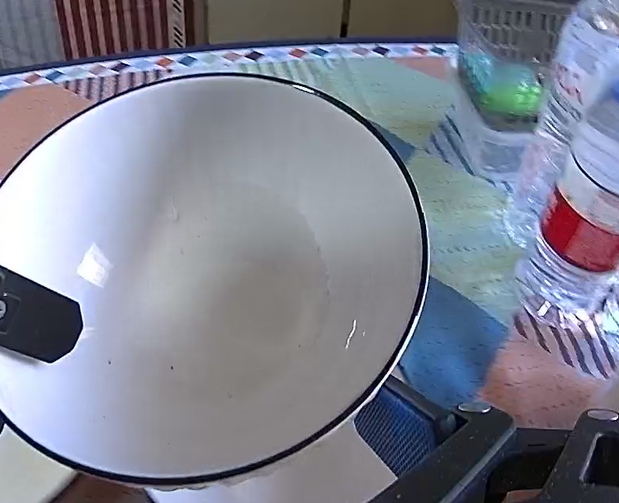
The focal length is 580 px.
Please tell me the depth of point column 63, row 280 as seen from the camera. In cm, please.
Somewhere near 14.1 centimetres.
In terms of distance from the camera, by what margin does point column 482, row 304 exceed point column 400, row 400 in cm?
Around 26.8 centimetres, I think.
Say the depth of point column 216, row 67. In cm, please.
55.1 centimetres or so.
